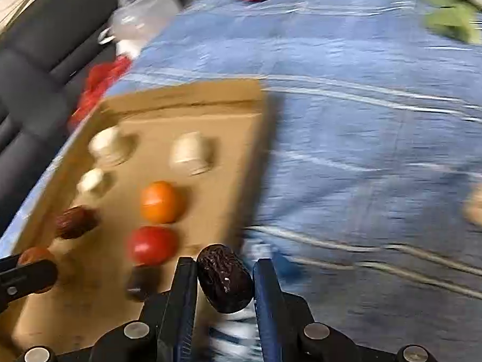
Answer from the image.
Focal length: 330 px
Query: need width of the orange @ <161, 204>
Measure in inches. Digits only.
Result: 1.3
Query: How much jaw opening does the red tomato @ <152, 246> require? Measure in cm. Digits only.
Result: 3.7
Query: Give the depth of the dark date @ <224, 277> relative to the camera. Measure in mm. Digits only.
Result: 115
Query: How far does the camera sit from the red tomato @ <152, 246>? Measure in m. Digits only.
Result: 0.228
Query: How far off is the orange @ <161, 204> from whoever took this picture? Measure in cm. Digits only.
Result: 24.2
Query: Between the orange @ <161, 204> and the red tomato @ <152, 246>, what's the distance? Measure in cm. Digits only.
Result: 3.2
